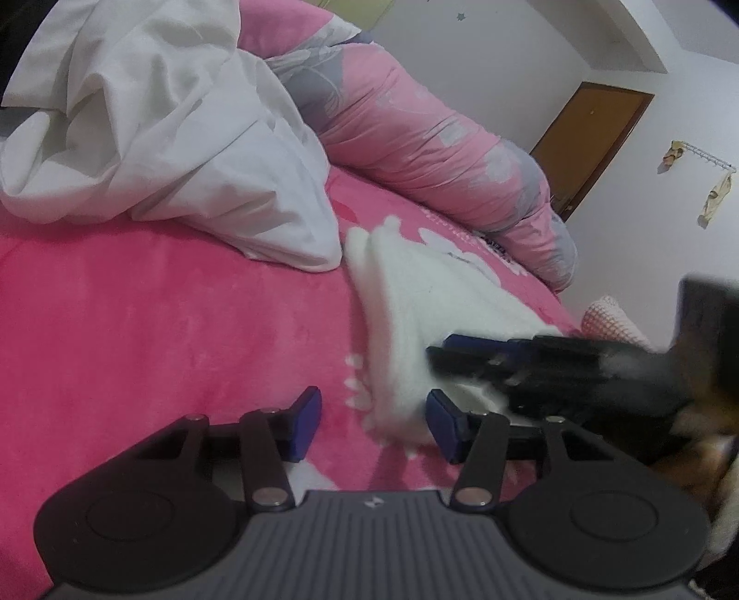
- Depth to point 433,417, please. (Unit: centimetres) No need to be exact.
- Approximately 13 cm.
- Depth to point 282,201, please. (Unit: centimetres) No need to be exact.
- Approximately 22 cm.
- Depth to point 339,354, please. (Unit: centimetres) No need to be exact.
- Approximately 20 cm.
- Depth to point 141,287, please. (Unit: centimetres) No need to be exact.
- Approximately 14 cm.
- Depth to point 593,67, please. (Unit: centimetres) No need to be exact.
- Approximately 194 cm.
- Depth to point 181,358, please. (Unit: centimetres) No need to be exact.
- Approximately 13 cm.
